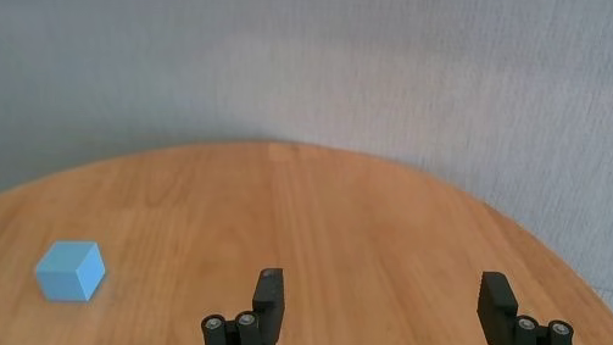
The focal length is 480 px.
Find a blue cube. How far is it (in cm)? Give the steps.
Location: (71, 271)
Edges: (70, 241), (70, 300)
Size in pixels = 300 - 241 = 59 px
Physical size ≈ 4.1 cm
Depth = focal length × physical size / size in pixels = 480 × 4.1 / 59 = 33.4 cm
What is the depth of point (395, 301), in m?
0.35
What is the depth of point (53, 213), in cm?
42.6
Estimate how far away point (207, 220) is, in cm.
42.4
